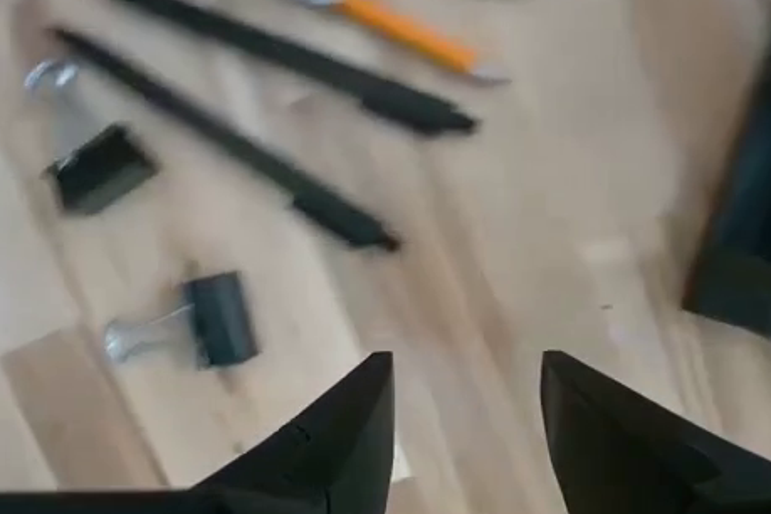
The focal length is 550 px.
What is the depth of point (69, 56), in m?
0.197
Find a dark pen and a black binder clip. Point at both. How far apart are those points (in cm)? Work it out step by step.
Dark pen: pixel (321, 204), depth: about 19.5 cm
Black binder clip: pixel (214, 308), depth: about 19.3 cm
Gap in the image plane: about 5.3 cm
Depth gap = 19.5 - 19.3 = 0.2 cm
Distance = sqrt(gap in the image plane^2 + depth gap^2) = sqrt(5.3^2 + 0.2^2) = 5.3 cm
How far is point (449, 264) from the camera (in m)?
0.195
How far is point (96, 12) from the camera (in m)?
0.195
